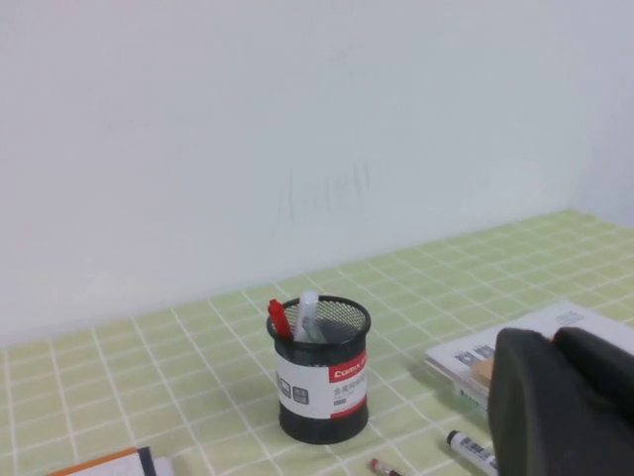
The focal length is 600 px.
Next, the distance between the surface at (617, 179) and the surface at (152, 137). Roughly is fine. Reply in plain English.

The surface at (617, 179) and the surface at (152, 137) sit about 82cm from each other.

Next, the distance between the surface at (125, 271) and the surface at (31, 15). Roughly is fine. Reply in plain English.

The surface at (125, 271) and the surface at (31, 15) sit about 30cm from each other.

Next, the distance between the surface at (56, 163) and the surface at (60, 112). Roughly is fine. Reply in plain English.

The surface at (56, 163) and the surface at (60, 112) sit about 5cm from each other.

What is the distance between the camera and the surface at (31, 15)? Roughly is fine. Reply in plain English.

The distance from the camera to the surface at (31, 15) is 59cm.

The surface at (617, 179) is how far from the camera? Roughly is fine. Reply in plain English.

The depth of the surface at (617, 179) is 107cm.

